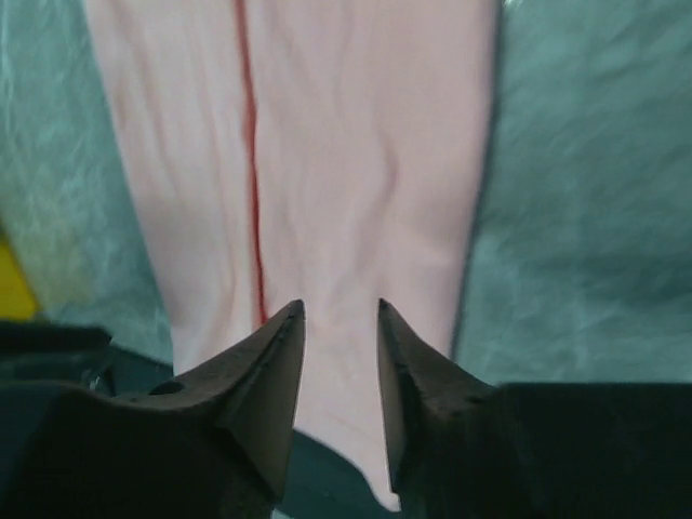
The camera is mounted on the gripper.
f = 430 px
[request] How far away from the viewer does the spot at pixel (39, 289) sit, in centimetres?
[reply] 50.1 centimetres
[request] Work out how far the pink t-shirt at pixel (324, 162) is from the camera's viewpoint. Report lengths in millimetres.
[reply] 199 millimetres
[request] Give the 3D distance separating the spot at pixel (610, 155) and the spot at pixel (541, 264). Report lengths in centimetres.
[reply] 4.6 centimetres
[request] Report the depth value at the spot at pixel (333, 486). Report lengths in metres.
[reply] 0.301 metres
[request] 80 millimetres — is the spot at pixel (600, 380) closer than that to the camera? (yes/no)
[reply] no
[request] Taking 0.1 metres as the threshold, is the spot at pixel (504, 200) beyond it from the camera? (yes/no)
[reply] yes
